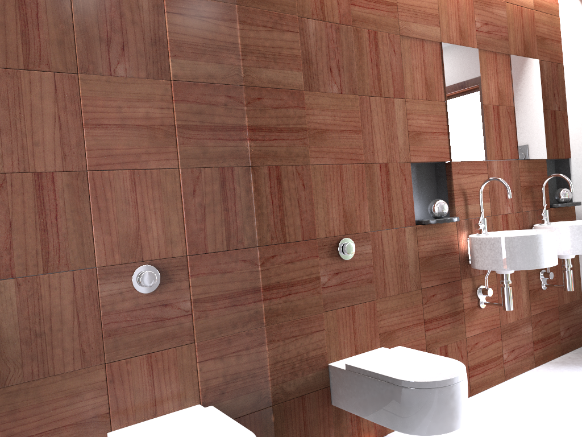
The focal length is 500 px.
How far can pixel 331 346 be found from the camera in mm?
1652

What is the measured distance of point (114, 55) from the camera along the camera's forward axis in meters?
1.71

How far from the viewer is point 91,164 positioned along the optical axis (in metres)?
1.65

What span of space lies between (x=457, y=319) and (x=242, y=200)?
3.27 feet

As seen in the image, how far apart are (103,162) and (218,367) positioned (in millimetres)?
846

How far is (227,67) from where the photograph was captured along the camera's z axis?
1.95 meters

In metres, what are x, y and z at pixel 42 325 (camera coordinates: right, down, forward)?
(-0.77, 0.33, 1.56)

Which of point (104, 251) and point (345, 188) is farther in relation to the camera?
point (104, 251)

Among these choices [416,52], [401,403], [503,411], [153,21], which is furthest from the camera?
[153,21]

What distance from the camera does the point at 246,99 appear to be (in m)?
1.97

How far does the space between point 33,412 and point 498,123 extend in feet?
5.04

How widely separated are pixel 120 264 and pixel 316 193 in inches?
27.7

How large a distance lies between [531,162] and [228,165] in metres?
1.16

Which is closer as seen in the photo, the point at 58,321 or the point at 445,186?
the point at 445,186

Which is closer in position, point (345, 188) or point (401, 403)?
point (401, 403)

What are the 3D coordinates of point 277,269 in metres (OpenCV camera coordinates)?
(-0.05, 0.19, 1.89)

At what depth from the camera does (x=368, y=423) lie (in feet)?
5.02

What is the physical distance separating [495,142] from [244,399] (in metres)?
1.35

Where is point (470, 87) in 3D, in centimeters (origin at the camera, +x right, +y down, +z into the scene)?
(41, -30, 115)

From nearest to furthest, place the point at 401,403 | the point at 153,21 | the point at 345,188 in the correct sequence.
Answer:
the point at 401,403 → the point at 345,188 → the point at 153,21

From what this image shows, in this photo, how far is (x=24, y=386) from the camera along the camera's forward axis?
5.01 ft

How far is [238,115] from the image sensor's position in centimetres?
197

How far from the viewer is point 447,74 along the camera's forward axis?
120cm
